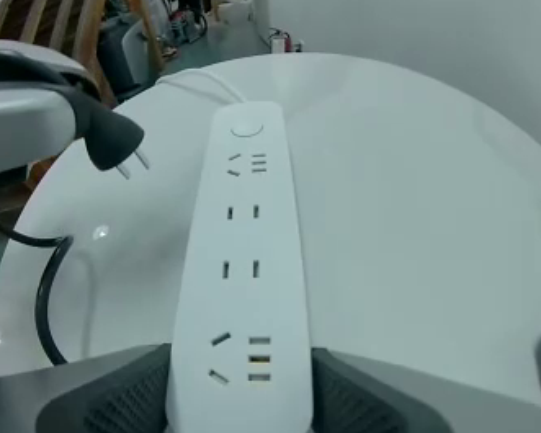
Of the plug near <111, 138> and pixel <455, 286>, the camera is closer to the plug near <111, 138>.
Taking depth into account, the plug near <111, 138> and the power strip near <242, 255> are 7.5 cm apart.
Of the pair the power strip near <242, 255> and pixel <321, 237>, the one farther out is pixel <321, 237>.
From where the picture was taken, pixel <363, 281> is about 13.2 cm away.
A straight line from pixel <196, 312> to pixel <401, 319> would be 10.5 cm long.
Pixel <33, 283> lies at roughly 12.7 cm from the camera.
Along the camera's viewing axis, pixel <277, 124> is 13.9 cm out.
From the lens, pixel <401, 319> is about 11.9 cm away.
